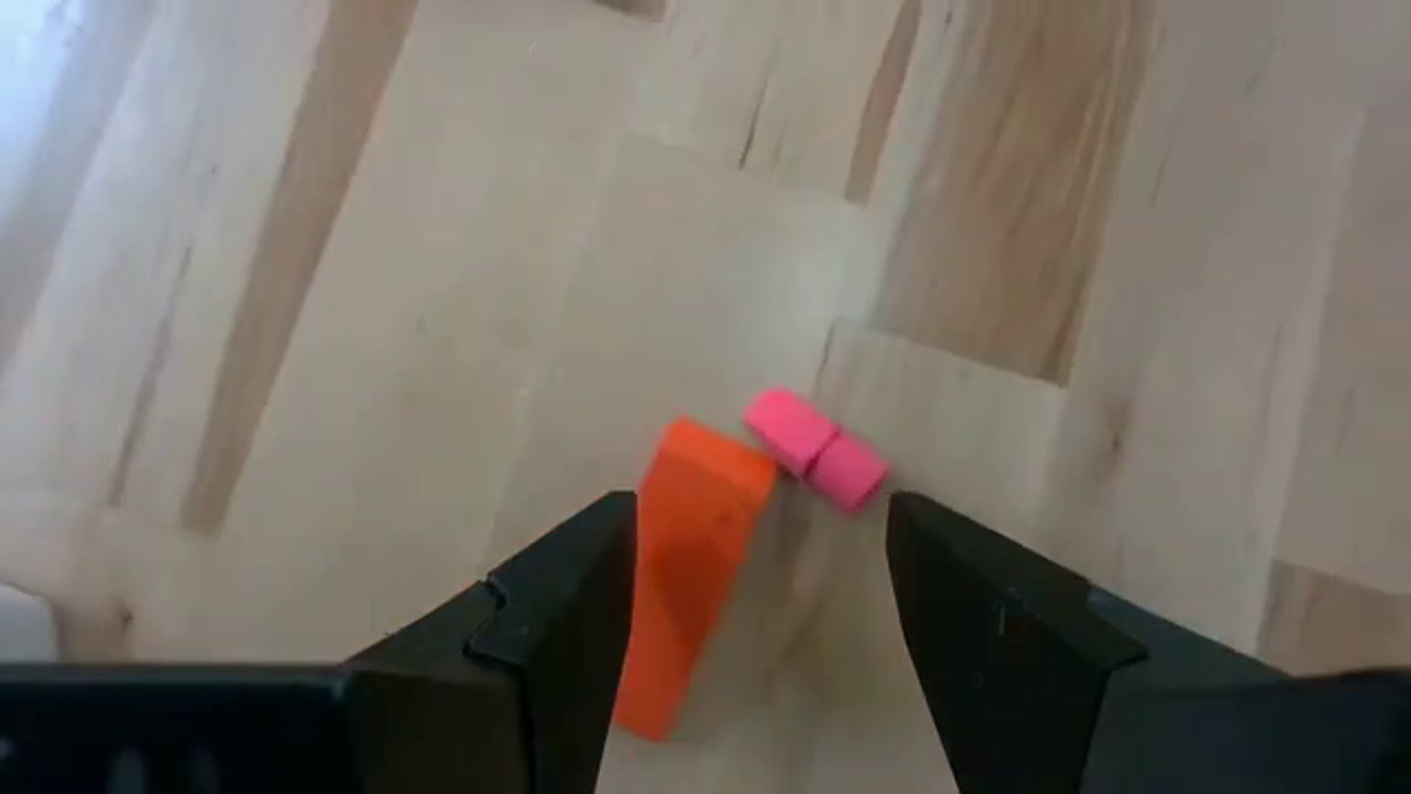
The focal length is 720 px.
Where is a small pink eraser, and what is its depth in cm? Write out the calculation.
Position in the image: (814, 448)
Edges: (754, 399), (818, 453)
Size in pixels = √((818 - 754)² + (453 - 399)²) = 84 px
True size ≈ 1.4 cm
Distance from the camera = focal length × true size / size in pixels = 720 × 1.4 / 84 = 12.0 cm
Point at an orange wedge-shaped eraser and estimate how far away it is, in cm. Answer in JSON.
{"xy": [691, 570], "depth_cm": 11.6}
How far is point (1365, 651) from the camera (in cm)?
12.3
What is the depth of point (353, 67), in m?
0.129
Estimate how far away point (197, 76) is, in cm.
12.8
